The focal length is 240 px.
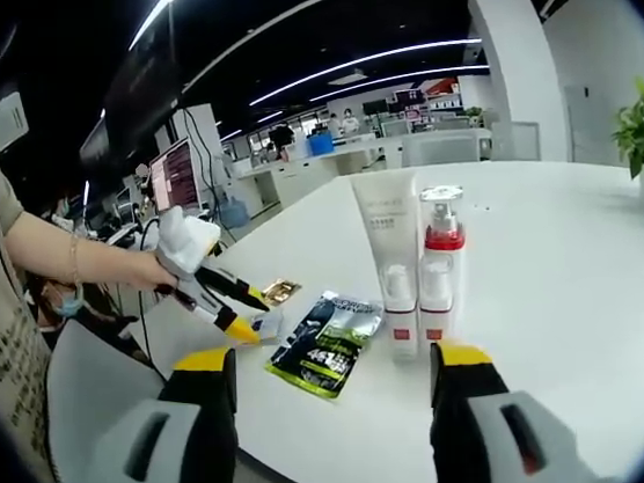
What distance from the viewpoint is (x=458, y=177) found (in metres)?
0.747

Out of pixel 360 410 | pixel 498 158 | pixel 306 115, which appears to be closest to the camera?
pixel 360 410

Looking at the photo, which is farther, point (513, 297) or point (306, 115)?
point (306, 115)

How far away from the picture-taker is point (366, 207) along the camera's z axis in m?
0.223

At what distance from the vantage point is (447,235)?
0.191 m

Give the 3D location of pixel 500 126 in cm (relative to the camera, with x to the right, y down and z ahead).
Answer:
(131.6, -85.6, 129.5)

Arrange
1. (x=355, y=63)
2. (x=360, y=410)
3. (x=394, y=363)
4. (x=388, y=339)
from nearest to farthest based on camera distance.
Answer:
(x=360, y=410)
(x=394, y=363)
(x=388, y=339)
(x=355, y=63)

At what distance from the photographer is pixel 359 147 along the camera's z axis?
104.79 inches

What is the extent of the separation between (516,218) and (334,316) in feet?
1.429

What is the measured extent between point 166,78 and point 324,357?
0.677 m

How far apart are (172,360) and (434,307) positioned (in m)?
0.399

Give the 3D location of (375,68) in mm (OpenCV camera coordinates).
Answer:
(1174, -3913, 4410)

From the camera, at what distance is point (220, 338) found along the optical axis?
349 millimetres

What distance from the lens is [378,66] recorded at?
432.2 centimetres

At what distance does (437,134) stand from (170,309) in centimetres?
134.8

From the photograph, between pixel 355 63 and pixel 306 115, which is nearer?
pixel 355 63

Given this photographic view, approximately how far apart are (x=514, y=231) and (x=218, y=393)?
0.514 metres

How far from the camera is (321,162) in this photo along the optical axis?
2.737 m

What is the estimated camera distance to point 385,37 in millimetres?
2986

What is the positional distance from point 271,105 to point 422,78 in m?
3.511

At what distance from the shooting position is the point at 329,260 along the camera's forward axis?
19.14 inches

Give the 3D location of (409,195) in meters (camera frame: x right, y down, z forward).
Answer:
(0.077, -0.041, 0.203)

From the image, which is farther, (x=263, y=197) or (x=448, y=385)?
(x=263, y=197)
